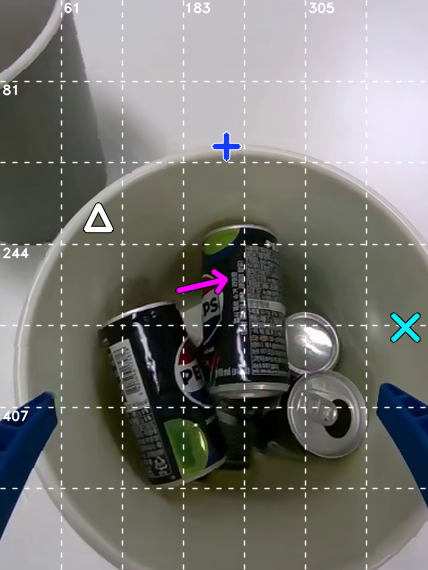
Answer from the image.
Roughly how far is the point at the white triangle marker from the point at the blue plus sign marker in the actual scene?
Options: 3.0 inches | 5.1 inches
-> 3.0 inches
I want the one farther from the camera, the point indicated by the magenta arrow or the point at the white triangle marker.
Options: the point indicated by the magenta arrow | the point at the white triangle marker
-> the point indicated by the magenta arrow
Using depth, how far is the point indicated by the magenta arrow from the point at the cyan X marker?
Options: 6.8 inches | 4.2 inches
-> 4.2 inches
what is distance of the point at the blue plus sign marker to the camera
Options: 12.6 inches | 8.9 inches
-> 8.9 inches
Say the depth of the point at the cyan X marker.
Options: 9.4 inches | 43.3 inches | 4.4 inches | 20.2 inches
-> 9.4 inches
